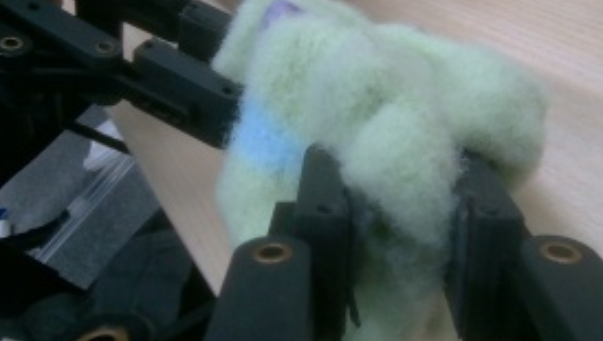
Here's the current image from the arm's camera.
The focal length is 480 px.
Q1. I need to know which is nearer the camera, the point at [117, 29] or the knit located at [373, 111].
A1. The knit located at [373, 111].

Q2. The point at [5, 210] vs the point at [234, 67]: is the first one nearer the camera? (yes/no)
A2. No.

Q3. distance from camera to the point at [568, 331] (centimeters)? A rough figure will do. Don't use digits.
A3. Five centimetres.

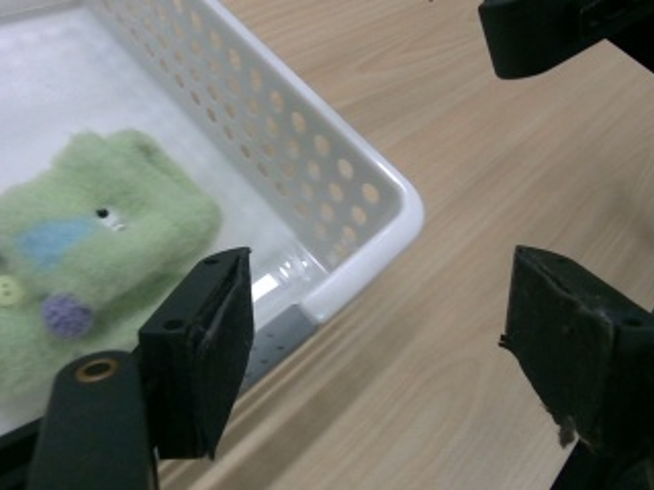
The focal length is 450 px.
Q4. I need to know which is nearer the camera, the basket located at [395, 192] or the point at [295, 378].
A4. The basket located at [395, 192].

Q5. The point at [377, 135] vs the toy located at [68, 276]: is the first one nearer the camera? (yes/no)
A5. No.

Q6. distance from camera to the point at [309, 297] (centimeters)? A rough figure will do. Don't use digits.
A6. Fourteen centimetres.

